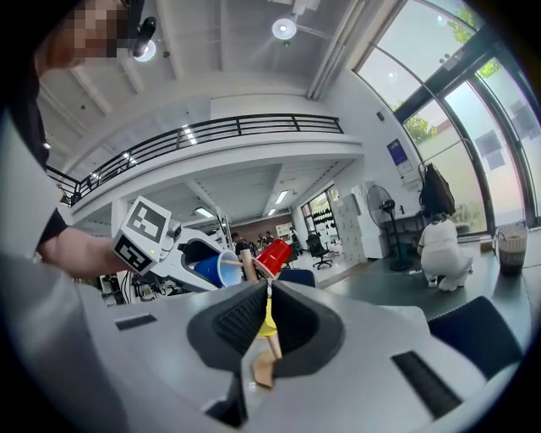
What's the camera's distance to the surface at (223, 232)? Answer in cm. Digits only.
182

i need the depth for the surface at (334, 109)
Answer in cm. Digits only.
278

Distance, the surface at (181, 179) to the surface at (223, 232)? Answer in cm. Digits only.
122

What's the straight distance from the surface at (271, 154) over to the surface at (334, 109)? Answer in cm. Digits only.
278

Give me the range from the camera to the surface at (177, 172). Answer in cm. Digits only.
176

